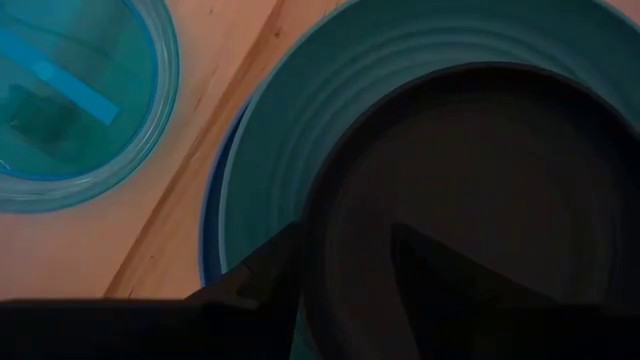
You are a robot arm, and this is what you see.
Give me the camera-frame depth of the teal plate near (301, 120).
Close to 6.3 inches.

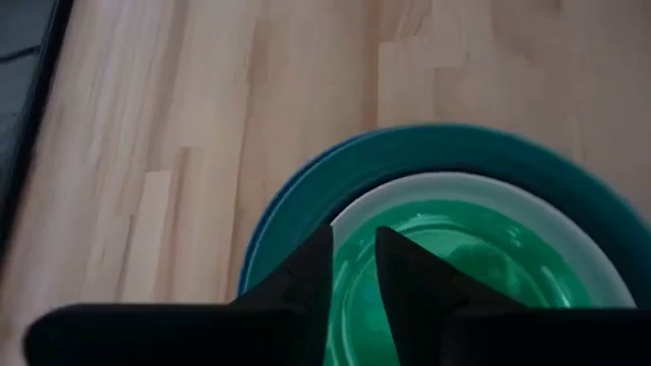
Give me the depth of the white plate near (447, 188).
Close to 8.3 inches.

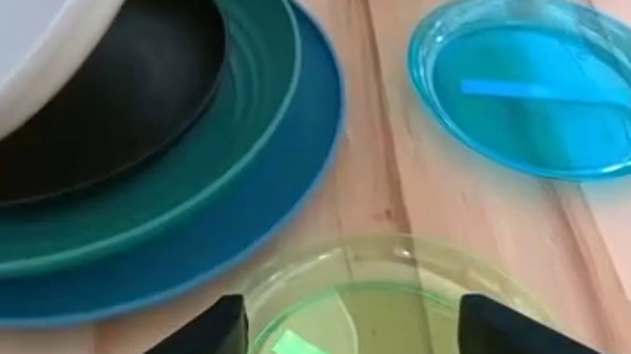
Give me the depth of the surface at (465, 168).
Close to 11.8 inches.

